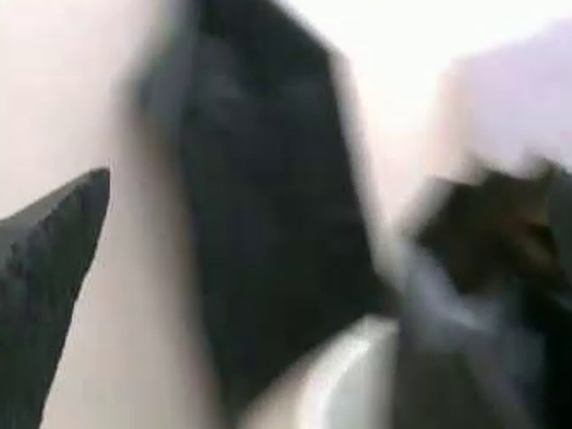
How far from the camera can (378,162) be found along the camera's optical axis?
29.79 inches

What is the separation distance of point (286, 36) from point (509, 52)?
53.4 cm

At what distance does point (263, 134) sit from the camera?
0.559 metres

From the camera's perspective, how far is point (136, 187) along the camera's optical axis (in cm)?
50.0

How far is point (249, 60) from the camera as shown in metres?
0.552

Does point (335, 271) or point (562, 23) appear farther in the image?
point (562, 23)

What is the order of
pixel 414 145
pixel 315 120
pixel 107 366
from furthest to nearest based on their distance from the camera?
1. pixel 414 145
2. pixel 315 120
3. pixel 107 366

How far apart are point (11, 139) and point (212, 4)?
209mm

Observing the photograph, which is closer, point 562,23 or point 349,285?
point 349,285

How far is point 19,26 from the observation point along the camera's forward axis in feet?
1.431

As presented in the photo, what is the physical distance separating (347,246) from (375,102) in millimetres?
192

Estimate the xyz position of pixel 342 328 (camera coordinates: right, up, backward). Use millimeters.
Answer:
(66, -98, -636)

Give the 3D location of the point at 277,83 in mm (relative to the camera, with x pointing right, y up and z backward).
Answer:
(-8, 103, -578)

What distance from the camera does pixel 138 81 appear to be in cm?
50.9

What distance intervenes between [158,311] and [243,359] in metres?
0.085

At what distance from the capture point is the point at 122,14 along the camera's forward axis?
0.502 meters

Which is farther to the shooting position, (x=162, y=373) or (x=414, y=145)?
(x=414, y=145)

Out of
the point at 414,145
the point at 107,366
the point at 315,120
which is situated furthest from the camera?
the point at 414,145

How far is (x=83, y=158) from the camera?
46.7 centimetres

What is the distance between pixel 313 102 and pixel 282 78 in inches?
1.93

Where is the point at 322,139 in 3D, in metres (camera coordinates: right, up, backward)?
(0.042, 0.063, -0.624)

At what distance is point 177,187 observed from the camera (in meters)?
0.504

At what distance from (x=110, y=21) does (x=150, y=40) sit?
1.60 inches
